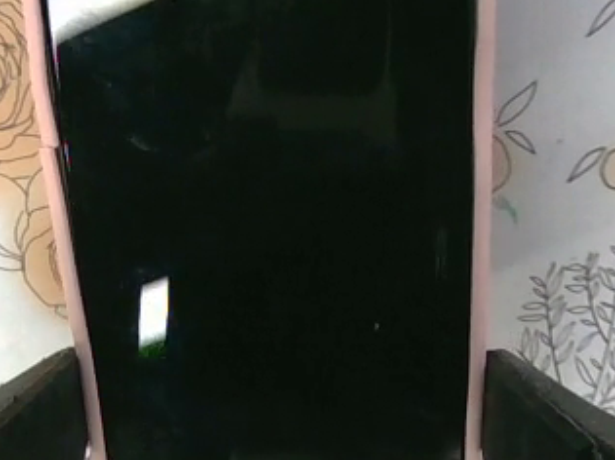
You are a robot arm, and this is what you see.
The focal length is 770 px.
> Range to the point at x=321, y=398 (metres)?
Around 0.139 metres
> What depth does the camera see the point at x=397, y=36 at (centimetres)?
Around 12.4 centimetres
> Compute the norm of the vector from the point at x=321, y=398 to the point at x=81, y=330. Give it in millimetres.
Around 45 millimetres
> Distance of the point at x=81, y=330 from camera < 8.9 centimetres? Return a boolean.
False
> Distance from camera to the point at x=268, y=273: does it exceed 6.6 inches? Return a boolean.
False
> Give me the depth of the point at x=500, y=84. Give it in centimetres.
Around 15.1 centimetres
